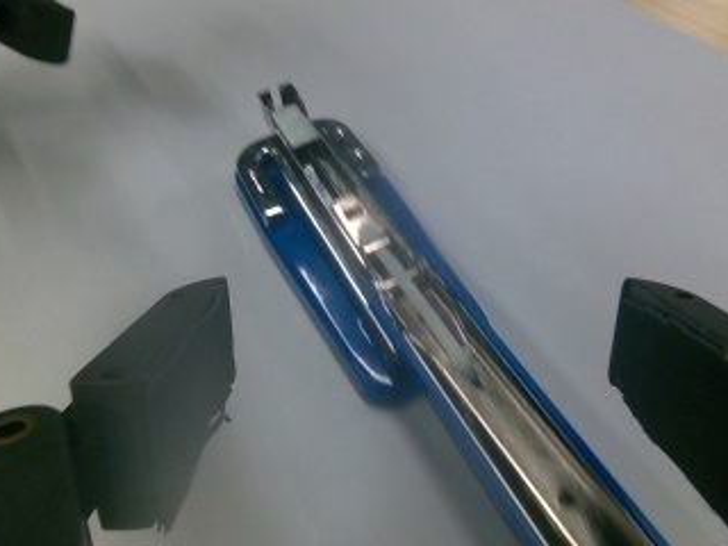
Query: Depth-wise, the spot at pixel <253, 449> or the spot at pixel <3, 226>: which comes first? Reply in plain English.
Result: In this photo, of the spot at pixel <253, 449> and the spot at pixel <3, 226>, the one closer to the camera is the spot at pixel <253, 449>.
Query: For the spot at pixel <540, 101> and the spot at pixel <121, 258>, whose distance to the camera is larger? Reply in plain English.
Result: Of the two, the spot at pixel <540, 101> and the spot at pixel <121, 258>, the farther is the spot at pixel <540, 101>.
Query: Is the spot at pixel <139, 78> farther from the camera than the spot at pixel <672, 98>, or is it the other way around? Reply in plain English.
Result: In this photo, of the spot at pixel <139, 78> and the spot at pixel <672, 98>, the more distant one is the spot at pixel <139, 78>.
Query: How far from the camera would you say the spot at pixel <396, 362> is in inches? Reply in plain English.
Result: The picture puts the spot at pixel <396, 362> at a depth of 6.1 in.
